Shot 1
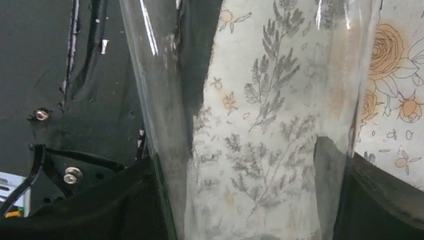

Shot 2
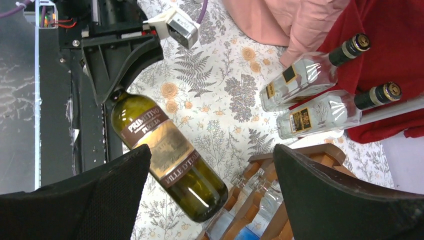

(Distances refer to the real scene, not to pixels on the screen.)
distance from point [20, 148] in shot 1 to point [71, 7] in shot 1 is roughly 12.9 centimeters
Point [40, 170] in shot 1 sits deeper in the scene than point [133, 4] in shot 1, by 7.1 centimeters.
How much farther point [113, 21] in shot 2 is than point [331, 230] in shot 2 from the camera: 22.3 centimeters.
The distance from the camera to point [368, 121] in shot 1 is 25.9 centimeters.
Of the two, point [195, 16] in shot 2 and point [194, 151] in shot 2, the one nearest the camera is point [194, 151] in shot 2.
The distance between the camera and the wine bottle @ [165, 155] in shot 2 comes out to 28.9 centimeters.
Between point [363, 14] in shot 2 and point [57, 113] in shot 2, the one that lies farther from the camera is point [57, 113] in shot 2.
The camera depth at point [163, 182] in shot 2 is 29.2 centimeters.
